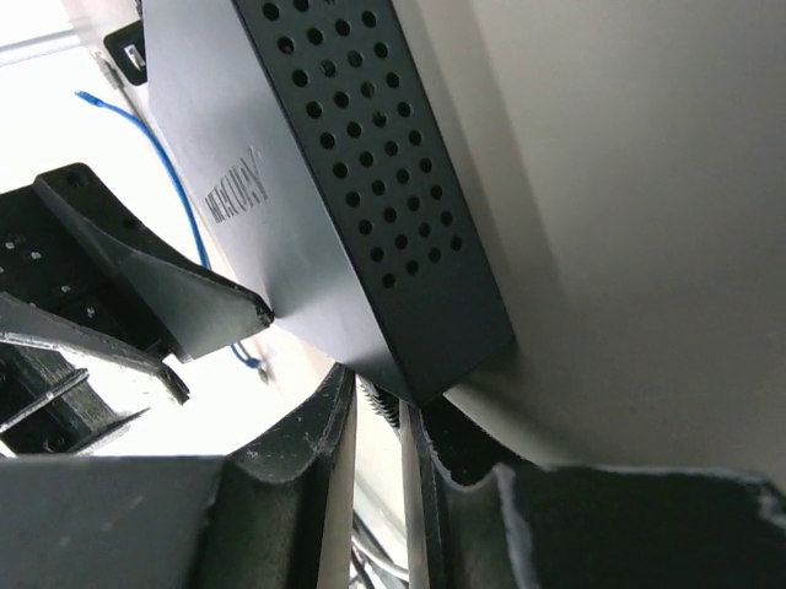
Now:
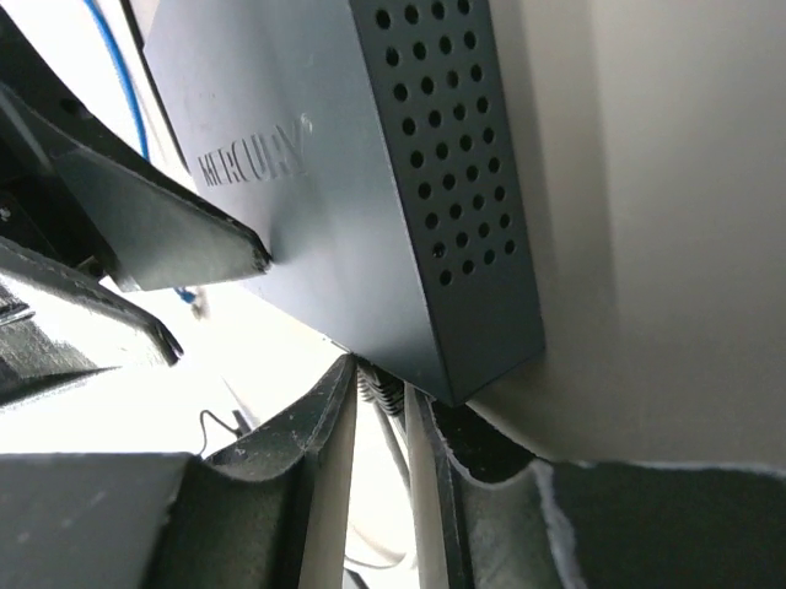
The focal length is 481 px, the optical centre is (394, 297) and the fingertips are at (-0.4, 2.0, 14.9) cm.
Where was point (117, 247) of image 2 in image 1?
[170, 327]
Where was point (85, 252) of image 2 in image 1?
[154, 336]
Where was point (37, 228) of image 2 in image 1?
[113, 319]
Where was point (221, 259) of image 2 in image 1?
[236, 320]
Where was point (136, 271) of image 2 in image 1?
[187, 344]
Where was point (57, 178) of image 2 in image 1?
[124, 279]
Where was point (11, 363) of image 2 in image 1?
[85, 420]
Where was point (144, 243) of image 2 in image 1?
[185, 319]
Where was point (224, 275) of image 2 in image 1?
[241, 334]
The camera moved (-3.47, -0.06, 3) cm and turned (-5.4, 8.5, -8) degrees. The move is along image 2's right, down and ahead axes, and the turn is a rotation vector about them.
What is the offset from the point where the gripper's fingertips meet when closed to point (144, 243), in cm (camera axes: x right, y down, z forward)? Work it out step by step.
In image 1: (185, 319)
Lens distortion: small
With the camera's turn undone = (185, 319) rotated by (5.4, -8.5, 8) degrees = (95, 237)
Parallax in x = 95 - 144 = -49 px
Pixels from centre = 95 - 394 = -299 px
Depth = (focal length * move right - pixels from centre * move ahead) / parallax = (481 * (-3.47) - (-299) * 3) / (-49) = (-1669.07 - (-897)) / (-49) = -772.07 / (-49) = 15.8 cm
Right of the camera = (x - centre x) * depth / focal length = (144 - 394) * 15.8 / 481 = -8.2 cm
Down from the camera = (y - centre y) * depth / focal length = (243 - 297) * 15.8 / 481 = -1.8 cm
Offset = (right, down, depth) - fingertips = (-8.2, -1.8, 15.8) - (-0.4, 2.0, 14.9) = (-7.8, -3.8, 0.9) cm
If I closed now, would that point be between the fingertips? no
